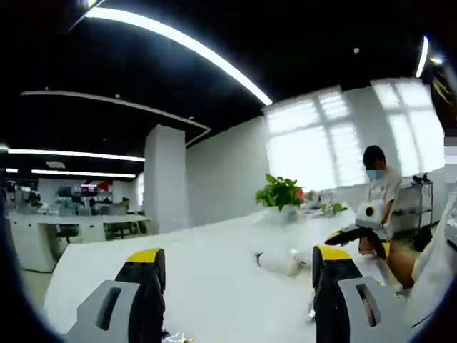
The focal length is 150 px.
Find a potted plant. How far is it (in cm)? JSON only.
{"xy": [281, 196], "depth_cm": 106.0}
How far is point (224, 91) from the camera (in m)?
2.354
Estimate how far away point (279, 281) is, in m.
0.305
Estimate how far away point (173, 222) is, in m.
2.822
